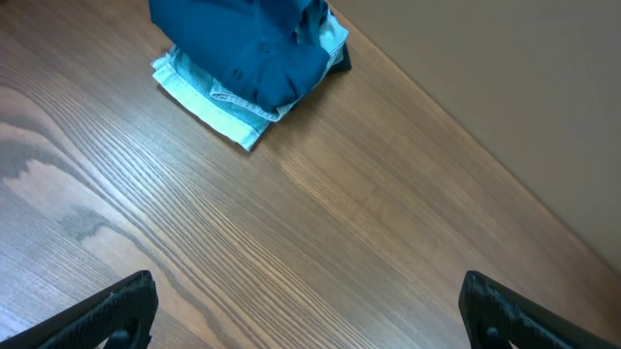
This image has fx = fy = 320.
How far does the camera sit from the surface at [117, 42]? Tell me briefly.
Maybe 506 mm.
Determine the distance from the surface at [534, 40] to the surface at [327, 328]. Tell me briefly.
Estimated: 577 mm.
How far is the surface at [441, 77] from where the picture was taken? Tell me briefly.
669 mm from the camera.
Of the surface at [297, 310] and the surface at [476, 194], which one is farther from the camera? Tell me briefly.
That would be the surface at [476, 194].
Estimate depth: the surface at [327, 328]. Tell me briefly.
Around 495 mm.
The surface at [321, 204] — depth? Tell me briefly.
I'd say 551 mm.
the depth at the surface at [534, 40]? Tell me briefly.
About 514 mm.
